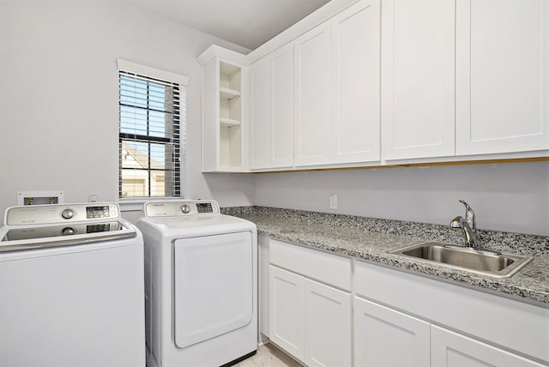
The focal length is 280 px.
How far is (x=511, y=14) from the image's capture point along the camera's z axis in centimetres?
120

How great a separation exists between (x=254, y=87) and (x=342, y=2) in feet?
3.55

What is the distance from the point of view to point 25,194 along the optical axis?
192 centimetres

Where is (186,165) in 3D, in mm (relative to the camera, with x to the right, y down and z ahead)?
(-836, -167, 2680)

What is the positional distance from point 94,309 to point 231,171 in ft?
5.06

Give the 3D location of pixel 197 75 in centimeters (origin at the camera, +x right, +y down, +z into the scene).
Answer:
(-75, -106, 276)

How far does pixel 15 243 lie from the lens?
1.28 m

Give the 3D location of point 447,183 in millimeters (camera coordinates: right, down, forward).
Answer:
(1033, -3, 1685)

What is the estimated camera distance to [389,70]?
1.61 metres

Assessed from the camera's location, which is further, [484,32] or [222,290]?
[222,290]

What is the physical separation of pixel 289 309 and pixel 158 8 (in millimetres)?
2632

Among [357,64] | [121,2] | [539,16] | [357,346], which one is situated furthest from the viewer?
[121,2]

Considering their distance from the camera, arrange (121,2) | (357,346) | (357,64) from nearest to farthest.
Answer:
(357,346) < (357,64) < (121,2)

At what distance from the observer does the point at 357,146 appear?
179 cm

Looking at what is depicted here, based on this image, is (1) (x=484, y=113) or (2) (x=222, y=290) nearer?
(1) (x=484, y=113)

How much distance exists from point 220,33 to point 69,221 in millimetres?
2148

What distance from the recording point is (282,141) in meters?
2.35

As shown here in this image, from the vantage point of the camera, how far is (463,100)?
4.39 feet

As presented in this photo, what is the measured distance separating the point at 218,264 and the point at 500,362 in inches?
57.7

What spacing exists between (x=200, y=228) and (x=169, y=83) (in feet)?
4.99

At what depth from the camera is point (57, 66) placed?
2.04 metres

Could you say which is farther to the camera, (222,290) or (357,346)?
(222,290)

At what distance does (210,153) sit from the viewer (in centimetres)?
265
